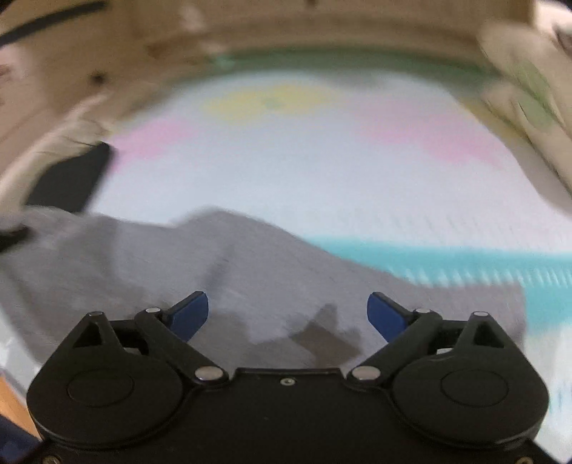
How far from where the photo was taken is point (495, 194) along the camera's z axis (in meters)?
0.32

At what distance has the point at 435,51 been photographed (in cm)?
84.5

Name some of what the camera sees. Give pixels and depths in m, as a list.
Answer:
- pastel mat [322, 186]: 0.357 m

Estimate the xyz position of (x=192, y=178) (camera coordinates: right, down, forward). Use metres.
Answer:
(-0.157, -0.104, 0.406)

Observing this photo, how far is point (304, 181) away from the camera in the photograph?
1.203 ft

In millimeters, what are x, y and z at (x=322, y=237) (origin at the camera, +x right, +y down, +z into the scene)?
(35, -6, 296)

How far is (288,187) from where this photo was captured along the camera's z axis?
0.36 metres

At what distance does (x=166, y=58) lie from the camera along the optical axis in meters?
1.03

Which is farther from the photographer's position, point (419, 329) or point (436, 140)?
point (436, 140)

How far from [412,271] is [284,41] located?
3.848 feet

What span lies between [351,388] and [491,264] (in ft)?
0.95

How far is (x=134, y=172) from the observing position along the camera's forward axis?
455 mm

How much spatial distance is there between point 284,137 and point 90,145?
2.027 feet

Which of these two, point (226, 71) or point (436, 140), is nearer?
point (436, 140)

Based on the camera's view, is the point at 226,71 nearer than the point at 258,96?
No

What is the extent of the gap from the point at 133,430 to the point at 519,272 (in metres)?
0.36

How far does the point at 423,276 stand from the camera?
25.1 centimetres

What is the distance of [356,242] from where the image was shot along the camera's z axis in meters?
0.29
